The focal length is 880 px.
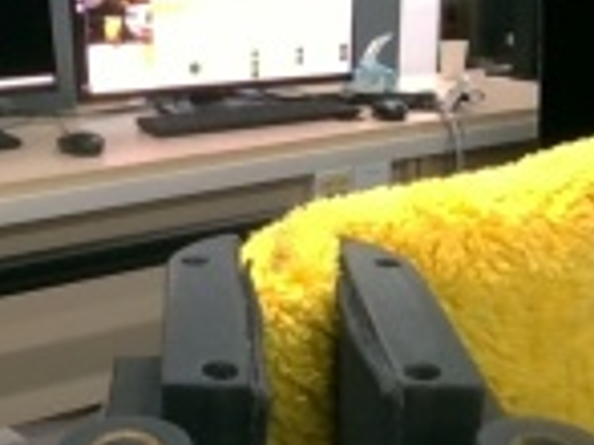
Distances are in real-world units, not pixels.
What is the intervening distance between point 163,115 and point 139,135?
0.13 metres

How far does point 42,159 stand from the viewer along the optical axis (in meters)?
1.42

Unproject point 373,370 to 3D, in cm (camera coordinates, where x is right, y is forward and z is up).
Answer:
(0.7, 8.0, -1.3)

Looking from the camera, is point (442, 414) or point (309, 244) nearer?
point (442, 414)

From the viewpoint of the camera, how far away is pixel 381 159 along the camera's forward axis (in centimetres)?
167.5

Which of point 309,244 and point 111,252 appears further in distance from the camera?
point 111,252

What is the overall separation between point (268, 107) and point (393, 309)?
171.6 cm

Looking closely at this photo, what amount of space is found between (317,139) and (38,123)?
543mm

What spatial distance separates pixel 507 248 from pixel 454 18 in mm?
6340

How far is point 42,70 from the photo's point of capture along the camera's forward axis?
1.68 m

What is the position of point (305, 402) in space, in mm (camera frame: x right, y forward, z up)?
(1, 97, -20)

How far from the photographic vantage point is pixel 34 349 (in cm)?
139.0

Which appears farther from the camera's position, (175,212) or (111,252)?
(175,212)

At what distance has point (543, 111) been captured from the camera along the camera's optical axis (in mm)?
1566

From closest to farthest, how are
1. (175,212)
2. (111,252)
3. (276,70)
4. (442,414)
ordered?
(442,414) < (111,252) < (175,212) < (276,70)

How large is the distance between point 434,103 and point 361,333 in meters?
1.83

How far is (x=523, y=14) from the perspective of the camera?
2347 mm

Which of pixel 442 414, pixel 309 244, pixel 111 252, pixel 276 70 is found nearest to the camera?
pixel 442 414

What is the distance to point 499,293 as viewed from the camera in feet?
0.38

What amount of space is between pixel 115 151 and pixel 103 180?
14.3 cm

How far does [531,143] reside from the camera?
1.85 meters

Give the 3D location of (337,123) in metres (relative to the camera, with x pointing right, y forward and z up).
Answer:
(0.072, 1.728, 0.189)

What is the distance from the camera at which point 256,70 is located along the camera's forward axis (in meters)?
1.85
